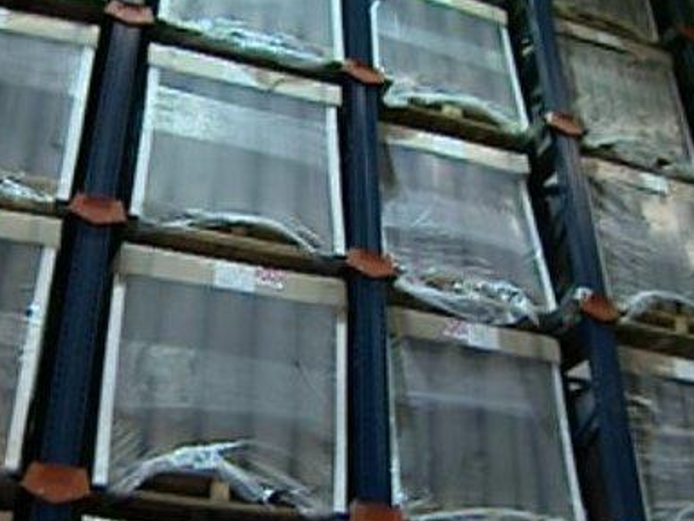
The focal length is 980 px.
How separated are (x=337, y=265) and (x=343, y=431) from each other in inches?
35.6

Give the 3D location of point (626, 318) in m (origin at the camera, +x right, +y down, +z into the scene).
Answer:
(1.57, 0.32, 5.75)

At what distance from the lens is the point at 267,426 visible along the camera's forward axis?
4319 millimetres

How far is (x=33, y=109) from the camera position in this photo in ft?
15.5

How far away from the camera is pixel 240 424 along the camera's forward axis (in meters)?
4.26

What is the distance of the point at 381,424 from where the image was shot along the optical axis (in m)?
4.58

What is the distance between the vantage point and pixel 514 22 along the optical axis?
7249mm

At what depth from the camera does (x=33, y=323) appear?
13.4 feet

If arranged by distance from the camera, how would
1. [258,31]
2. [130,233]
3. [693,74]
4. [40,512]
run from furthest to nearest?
[693,74], [258,31], [130,233], [40,512]

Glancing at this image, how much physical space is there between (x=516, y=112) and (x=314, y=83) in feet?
4.94

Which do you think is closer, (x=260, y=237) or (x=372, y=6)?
(x=260, y=237)

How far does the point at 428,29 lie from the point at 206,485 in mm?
3545

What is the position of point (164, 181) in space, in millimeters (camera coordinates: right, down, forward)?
(-913, -396, 4802)

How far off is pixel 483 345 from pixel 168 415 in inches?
72.5

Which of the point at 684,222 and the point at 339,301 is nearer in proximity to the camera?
the point at 339,301

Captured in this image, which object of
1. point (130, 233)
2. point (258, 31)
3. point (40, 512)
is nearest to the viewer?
point (40, 512)

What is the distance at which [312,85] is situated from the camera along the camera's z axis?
5.54 m

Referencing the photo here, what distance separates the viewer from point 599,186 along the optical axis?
6262 mm

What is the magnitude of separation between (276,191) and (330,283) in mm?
579

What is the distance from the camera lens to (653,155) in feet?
22.2

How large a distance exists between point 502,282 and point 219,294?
173cm

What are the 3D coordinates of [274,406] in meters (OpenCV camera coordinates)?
(-0.33, 0.65, 4.40)
